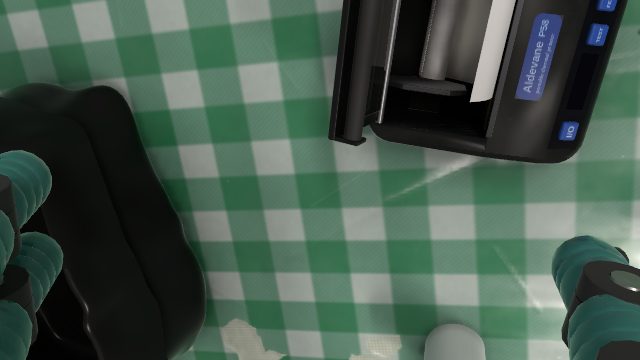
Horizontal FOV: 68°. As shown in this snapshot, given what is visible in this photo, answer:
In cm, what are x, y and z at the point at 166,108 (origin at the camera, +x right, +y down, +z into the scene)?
(-12.0, -5.6, 37.1)

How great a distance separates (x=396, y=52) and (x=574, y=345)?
23.7cm

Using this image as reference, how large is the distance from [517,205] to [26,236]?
0.298m

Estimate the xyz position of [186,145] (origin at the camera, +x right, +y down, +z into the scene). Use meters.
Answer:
(-0.106, -0.027, 0.377)

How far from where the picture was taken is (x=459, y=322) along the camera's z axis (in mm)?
372

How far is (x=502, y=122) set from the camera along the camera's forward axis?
26.2 centimetres

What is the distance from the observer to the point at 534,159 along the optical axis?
0.881 feet

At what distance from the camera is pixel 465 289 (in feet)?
1.185

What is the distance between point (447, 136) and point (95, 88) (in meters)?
0.264

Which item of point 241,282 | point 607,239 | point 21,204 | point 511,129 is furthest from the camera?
point 241,282

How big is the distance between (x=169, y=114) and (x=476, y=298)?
0.276 metres

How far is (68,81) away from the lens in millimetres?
384

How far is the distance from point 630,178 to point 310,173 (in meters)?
0.215

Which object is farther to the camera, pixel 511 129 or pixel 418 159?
pixel 418 159

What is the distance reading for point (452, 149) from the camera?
0.896 ft

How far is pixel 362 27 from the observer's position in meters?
0.209

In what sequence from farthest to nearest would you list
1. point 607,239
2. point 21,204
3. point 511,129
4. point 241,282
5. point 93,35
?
1. point 241,282
2. point 93,35
3. point 607,239
4. point 511,129
5. point 21,204

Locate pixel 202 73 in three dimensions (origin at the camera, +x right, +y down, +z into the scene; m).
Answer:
(-0.088, -0.079, 0.354)

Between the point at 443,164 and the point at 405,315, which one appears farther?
the point at 405,315

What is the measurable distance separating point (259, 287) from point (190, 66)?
19.0cm

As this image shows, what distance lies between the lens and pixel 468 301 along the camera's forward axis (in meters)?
0.364

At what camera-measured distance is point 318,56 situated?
0.329m

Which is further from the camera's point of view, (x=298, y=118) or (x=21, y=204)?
(x=298, y=118)
